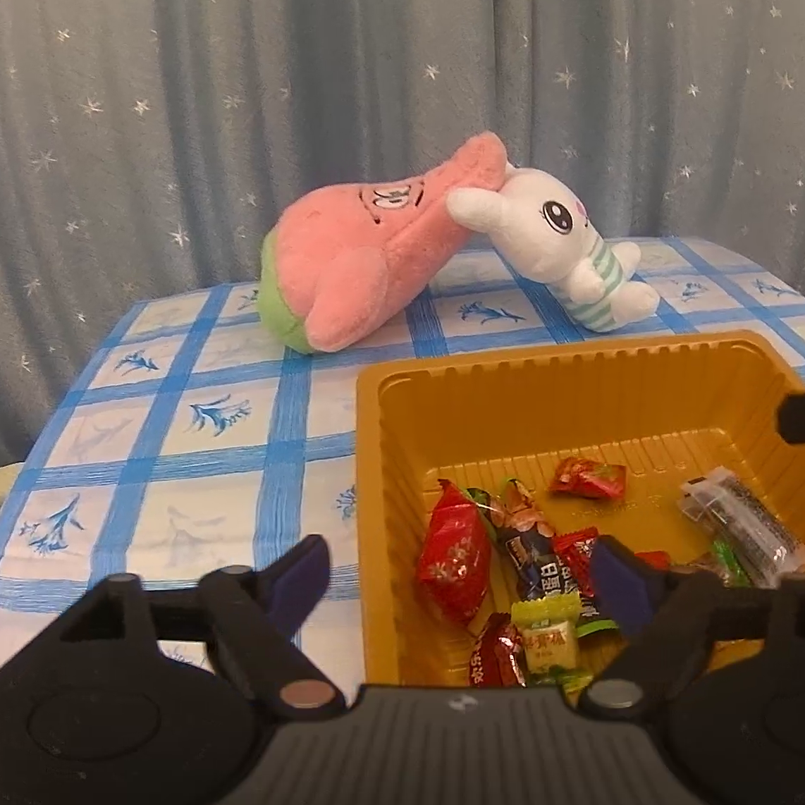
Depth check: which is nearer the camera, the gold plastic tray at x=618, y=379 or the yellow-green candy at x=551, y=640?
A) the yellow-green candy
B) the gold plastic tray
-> A)
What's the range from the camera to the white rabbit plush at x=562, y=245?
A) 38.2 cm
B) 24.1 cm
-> A)
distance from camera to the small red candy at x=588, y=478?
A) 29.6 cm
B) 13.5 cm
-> A)
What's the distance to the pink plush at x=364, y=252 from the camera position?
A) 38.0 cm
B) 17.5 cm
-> A)
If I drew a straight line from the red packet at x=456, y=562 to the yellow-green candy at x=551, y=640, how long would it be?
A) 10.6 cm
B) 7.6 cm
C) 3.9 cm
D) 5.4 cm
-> D)
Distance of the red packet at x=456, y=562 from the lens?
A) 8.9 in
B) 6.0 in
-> A)
